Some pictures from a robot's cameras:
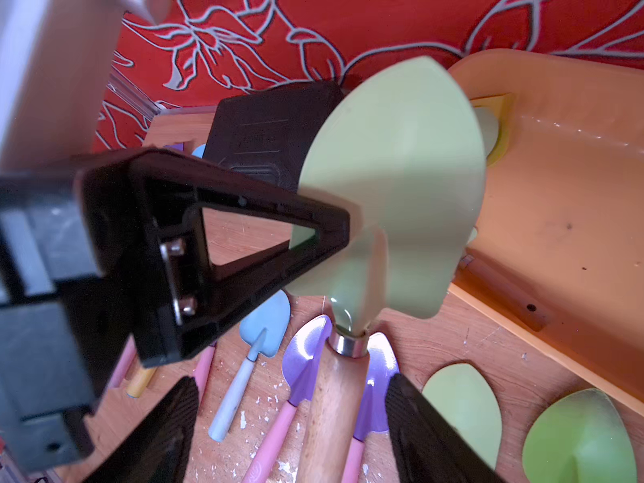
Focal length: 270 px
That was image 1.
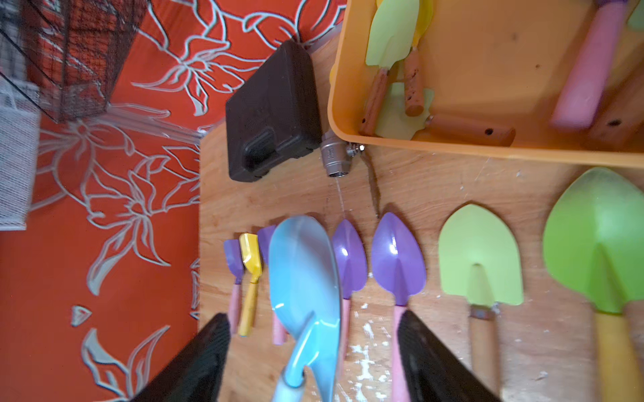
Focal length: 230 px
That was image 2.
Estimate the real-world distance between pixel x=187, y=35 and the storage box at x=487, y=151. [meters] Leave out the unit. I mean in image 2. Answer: 0.530
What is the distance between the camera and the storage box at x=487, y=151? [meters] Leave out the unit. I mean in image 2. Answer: 0.194
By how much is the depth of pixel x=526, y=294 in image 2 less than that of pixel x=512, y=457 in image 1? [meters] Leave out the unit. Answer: 0.061
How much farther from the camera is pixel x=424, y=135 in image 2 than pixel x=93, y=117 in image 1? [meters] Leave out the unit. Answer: 0.209
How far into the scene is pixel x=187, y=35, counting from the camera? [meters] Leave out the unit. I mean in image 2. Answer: 0.437
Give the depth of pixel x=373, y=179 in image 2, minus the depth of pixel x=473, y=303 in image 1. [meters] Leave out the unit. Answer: 0.067
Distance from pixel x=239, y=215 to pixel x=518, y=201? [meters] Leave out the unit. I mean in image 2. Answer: 0.530
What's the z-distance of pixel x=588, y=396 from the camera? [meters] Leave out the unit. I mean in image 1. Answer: 0.272
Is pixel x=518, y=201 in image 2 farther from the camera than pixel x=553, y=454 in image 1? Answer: no
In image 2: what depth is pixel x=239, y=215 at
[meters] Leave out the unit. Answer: 0.574
